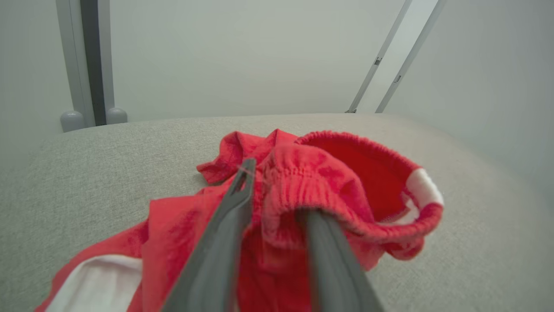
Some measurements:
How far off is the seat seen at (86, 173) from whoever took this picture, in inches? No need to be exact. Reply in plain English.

The seat seen at (86, 173) is at a depth of 7 inches.

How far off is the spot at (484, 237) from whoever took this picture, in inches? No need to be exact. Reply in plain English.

The spot at (484, 237) is at a depth of 10 inches.

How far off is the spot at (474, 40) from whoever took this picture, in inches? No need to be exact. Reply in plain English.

The spot at (474, 40) is at a depth of 30 inches.

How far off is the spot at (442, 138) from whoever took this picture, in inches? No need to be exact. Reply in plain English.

The spot at (442, 138) is at a depth of 24 inches.

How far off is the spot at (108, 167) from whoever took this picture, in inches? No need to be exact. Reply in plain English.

The spot at (108, 167) is at a depth of 7 inches.

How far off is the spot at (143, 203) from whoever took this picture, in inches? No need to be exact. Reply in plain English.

The spot at (143, 203) is at a depth of 6 inches.

